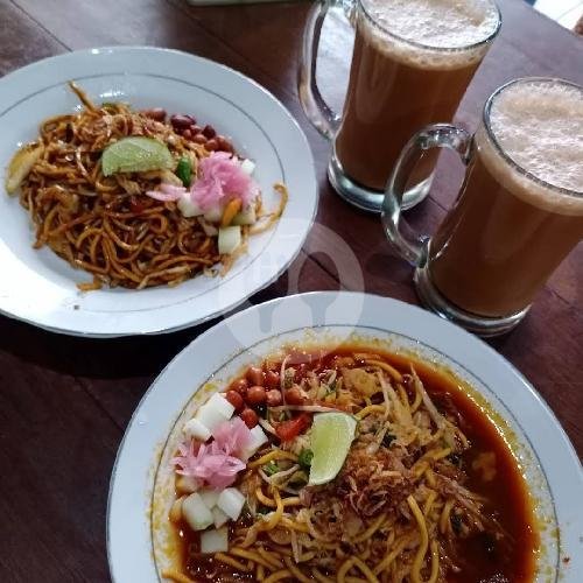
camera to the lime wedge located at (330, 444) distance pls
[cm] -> The lime wedge located at (330, 444) sits about 51.3 centimeters away.
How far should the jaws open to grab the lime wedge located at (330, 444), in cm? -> Roughly 1.9 centimeters.
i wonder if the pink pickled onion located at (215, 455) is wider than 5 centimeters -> no
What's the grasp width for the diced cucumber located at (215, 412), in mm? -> That'd be about 13 millimeters.
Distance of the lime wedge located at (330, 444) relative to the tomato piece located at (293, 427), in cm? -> They're about 2.5 centimeters apart.
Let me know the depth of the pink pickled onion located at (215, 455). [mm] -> Somewhere near 505 millimeters.
